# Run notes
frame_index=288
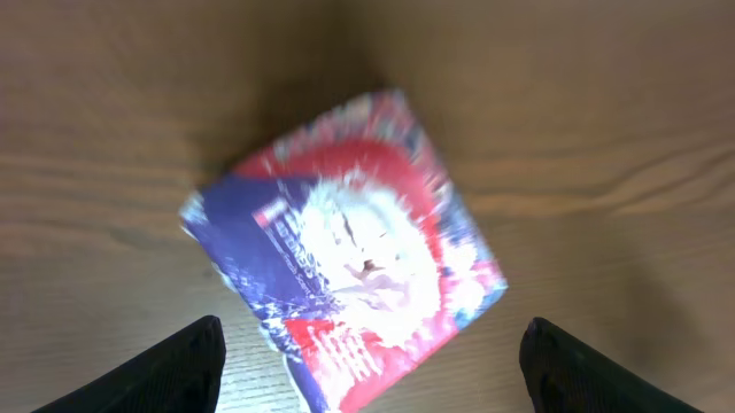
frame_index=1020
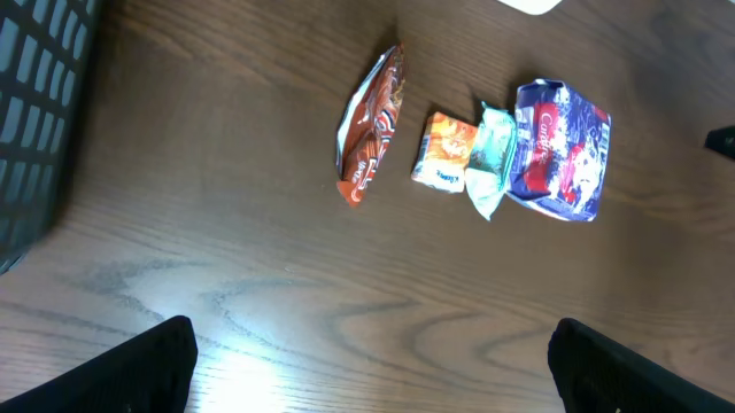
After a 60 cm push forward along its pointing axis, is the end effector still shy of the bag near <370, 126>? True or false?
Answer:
false
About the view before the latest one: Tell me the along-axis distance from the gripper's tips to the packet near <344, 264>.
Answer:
6.6 cm in the pointing direction.
